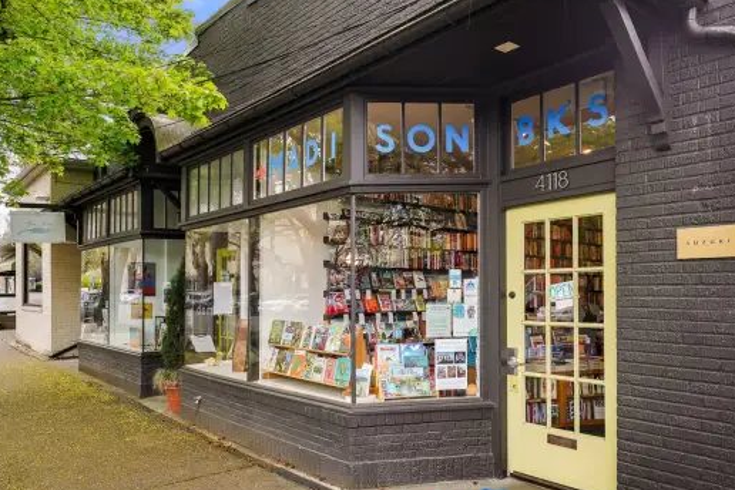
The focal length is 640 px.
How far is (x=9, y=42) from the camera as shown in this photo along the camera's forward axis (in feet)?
23.1

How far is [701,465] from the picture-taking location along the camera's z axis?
159 inches

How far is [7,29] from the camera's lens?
7.24 meters

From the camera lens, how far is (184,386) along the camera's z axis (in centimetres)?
856

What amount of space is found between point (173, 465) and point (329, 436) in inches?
72.3

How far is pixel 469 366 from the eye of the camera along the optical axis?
5.73 metres

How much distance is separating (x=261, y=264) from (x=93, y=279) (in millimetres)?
7334

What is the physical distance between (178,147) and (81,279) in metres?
7.73

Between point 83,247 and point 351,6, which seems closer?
point 351,6

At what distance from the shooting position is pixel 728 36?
3.97 metres

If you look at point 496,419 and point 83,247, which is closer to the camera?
point 496,419

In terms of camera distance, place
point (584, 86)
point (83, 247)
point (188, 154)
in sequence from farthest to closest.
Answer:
1. point (83, 247)
2. point (188, 154)
3. point (584, 86)

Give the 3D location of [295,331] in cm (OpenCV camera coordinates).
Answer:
(-79, 94, 697)

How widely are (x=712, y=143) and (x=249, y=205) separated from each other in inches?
191

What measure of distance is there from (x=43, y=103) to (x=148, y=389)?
490cm

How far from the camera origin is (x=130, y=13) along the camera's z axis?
27.0 ft

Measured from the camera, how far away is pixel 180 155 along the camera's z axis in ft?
29.2

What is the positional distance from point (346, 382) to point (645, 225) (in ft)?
9.80

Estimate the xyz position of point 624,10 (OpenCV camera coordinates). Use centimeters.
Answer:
(157, -143, 386)

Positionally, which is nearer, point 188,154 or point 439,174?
point 439,174

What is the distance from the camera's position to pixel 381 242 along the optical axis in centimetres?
600

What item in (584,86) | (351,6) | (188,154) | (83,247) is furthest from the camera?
(83,247)

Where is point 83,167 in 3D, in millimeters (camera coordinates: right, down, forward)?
(-7039, -1925, 15859)
